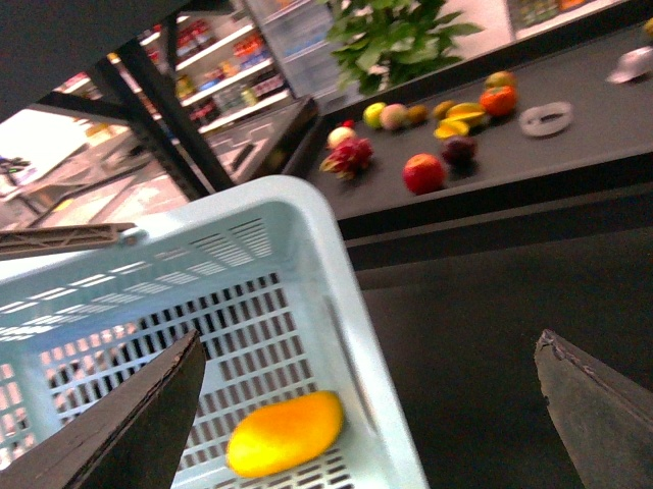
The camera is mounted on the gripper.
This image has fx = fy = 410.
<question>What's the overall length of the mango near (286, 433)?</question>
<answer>around 0.121 metres</answer>
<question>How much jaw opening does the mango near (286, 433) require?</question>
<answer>around 0.061 metres</answer>
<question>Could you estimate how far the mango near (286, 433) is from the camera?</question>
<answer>around 0.387 metres</answer>
